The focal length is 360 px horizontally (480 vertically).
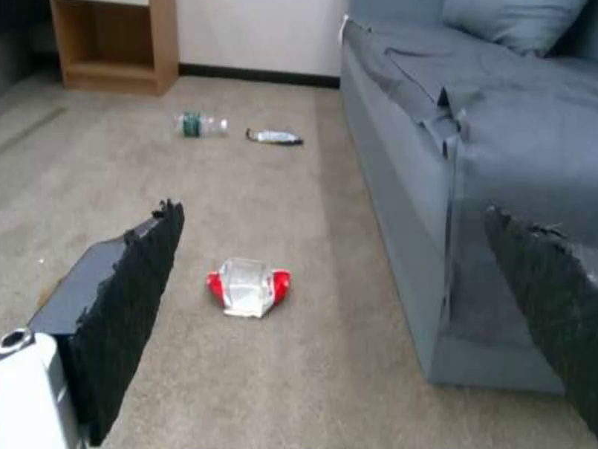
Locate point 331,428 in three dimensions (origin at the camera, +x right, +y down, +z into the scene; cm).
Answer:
(4.7, 22.0, 52.0)

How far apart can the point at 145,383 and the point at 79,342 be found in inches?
21.35

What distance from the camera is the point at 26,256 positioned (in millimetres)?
737

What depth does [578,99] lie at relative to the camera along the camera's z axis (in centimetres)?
58.0

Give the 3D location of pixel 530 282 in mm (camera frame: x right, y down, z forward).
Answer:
(64, 12, 99)

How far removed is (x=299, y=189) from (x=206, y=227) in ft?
0.972

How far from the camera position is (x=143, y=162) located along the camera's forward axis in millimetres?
1088

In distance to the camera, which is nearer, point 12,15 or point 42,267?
point 42,267

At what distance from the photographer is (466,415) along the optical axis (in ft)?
1.792

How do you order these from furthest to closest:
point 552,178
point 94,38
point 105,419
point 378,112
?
point 94,38 > point 378,112 > point 552,178 > point 105,419

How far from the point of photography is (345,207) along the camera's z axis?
0.989 m

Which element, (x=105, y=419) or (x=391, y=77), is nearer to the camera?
(x=105, y=419)

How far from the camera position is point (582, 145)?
0.419m

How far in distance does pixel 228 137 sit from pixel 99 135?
426mm

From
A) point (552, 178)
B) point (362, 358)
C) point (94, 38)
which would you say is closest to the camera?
point (552, 178)

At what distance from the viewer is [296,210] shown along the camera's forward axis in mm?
957

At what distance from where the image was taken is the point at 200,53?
1.807 m

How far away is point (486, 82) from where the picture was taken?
611 mm

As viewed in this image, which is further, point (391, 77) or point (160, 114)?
point (160, 114)

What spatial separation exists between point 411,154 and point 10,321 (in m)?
0.705

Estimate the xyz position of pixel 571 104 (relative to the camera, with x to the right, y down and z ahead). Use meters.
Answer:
(0.428, -0.141, 0.556)

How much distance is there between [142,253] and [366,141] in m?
0.950

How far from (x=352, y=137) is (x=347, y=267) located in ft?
1.958
